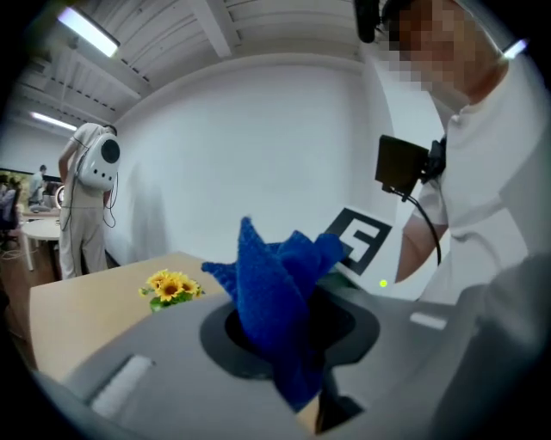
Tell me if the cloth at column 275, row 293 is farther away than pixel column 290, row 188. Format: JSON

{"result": false}

